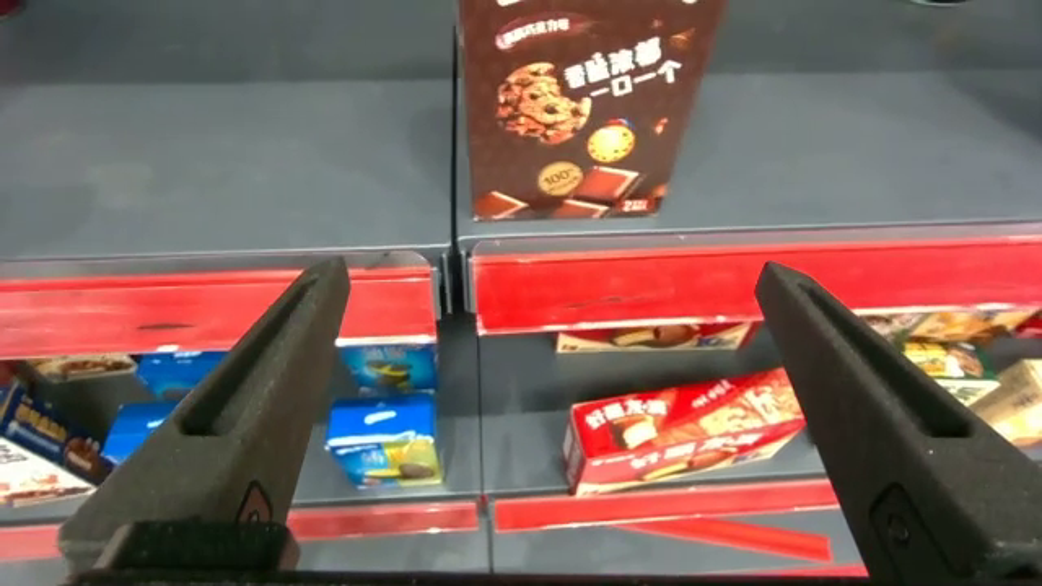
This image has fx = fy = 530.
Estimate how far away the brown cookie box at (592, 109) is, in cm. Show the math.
Actual size ≈ 8.9 cm
Endpoints: (466, 109), (691, 109)
Size in pixels = 691 − 466 = 225 px
Depth = focal length × actual size ÷ size in pixels = 530 × 8.9 ÷ 225 = 21.0 cm
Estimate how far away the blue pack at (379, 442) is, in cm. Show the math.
Actual size ≈ 9.8 cm
Endpoints: (326, 446), (433, 438)
Size in pixels = √((433 − 326)² + (446 − 438)²) = 107 px
Depth = focal length × actual size ÷ size in pixels = 530 × 9.8 ÷ 107 = 48.5 cm
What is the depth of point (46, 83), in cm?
32.3
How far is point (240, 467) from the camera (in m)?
0.074
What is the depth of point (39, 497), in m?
0.560
